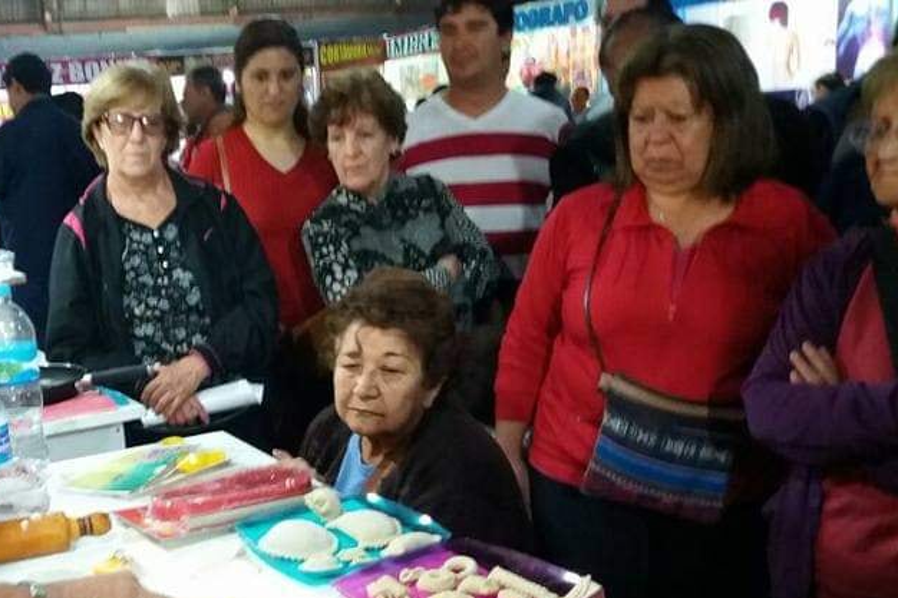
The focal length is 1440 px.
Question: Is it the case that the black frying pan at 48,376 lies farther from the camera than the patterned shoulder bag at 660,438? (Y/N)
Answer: Y

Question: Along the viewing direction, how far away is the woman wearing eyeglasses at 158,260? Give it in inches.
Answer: 105.3 in

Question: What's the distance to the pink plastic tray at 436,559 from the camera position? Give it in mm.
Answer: 1778 mm

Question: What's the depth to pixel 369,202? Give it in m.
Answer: 2.774 m

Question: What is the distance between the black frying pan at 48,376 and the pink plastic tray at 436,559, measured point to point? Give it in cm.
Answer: 105.7 cm

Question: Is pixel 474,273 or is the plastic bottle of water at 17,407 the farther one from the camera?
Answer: Pixel 474,273

